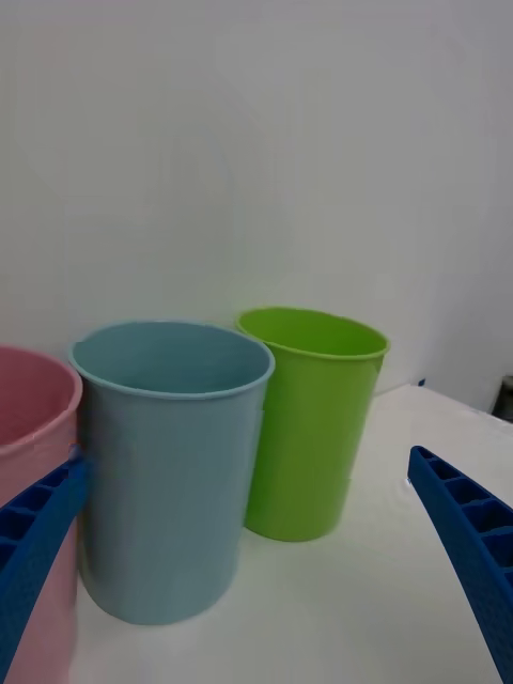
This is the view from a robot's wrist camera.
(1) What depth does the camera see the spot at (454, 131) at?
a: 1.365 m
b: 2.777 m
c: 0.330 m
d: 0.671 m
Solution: d
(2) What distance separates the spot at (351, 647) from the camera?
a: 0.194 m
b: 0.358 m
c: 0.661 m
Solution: b
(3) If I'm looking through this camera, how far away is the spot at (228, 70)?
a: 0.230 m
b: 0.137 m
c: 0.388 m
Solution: c
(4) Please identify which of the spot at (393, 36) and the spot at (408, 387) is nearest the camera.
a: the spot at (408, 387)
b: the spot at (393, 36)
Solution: b
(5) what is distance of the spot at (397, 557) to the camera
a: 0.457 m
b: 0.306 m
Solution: a
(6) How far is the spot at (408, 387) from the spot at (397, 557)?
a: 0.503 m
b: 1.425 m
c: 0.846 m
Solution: a
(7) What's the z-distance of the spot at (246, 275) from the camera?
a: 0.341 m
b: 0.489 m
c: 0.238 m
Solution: b
